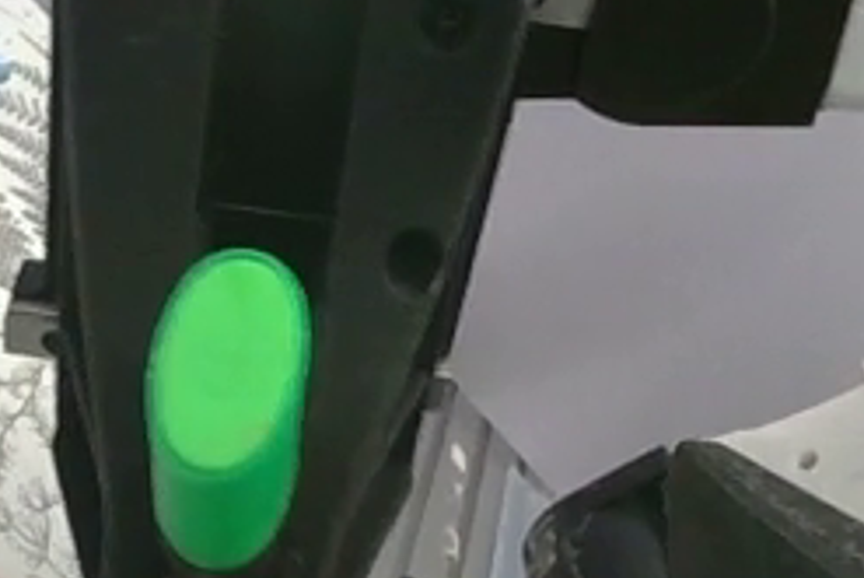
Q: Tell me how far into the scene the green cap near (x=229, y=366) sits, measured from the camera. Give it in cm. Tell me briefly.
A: The depth of the green cap near (x=229, y=366) is 13.9cm.
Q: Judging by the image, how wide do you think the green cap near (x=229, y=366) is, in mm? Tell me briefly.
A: To fit around the green cap near (x=229, y=366), the fingers should spread 15mm.
